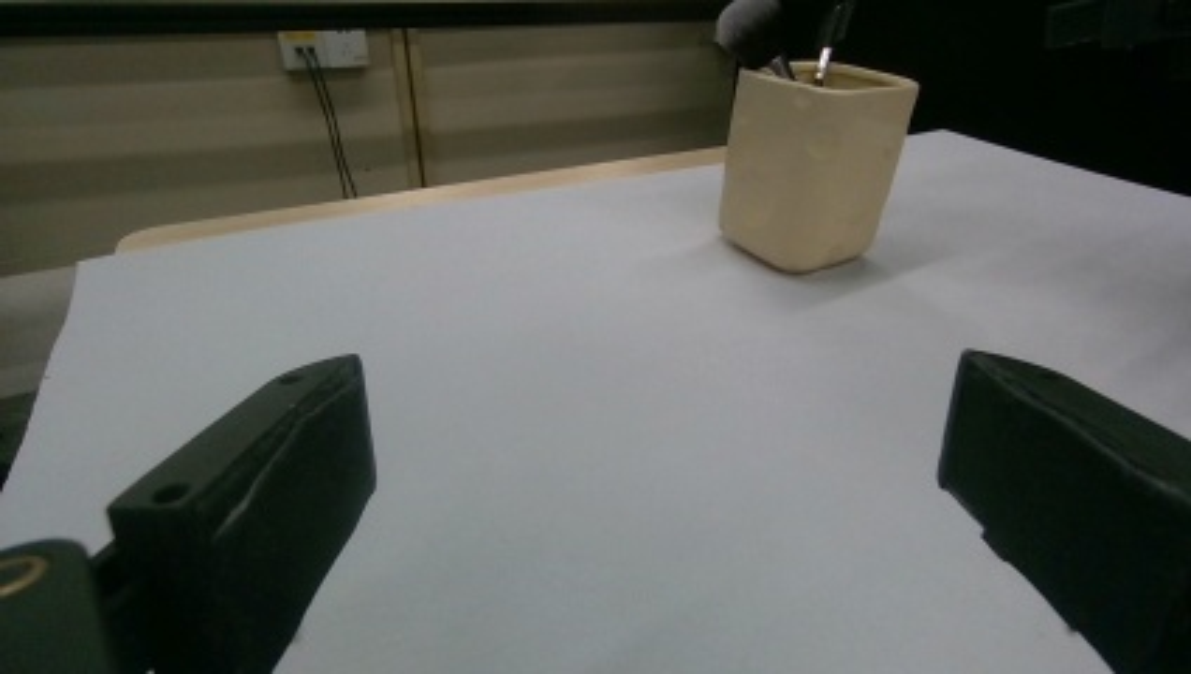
### A rangefinder aimed at the cream square cup accidentally measured the white wall socket instead. Is the resulting reading for the cream square cup too low or too high?
too high

### In standard pixel coordinates, does the white wall socket have a smaller x-coordinate than the cream square cup?
yes

### If a scanner bar swept this photo starting at its right side, which would it pass over sooner, the cream square cup or the white wall socket?
the cream square cup

### Suppose someone stood far beyond both objects, looking straight back toward the camera. Which would be nearer to them, the cream square cup or the white wall socket?
the white wall socket

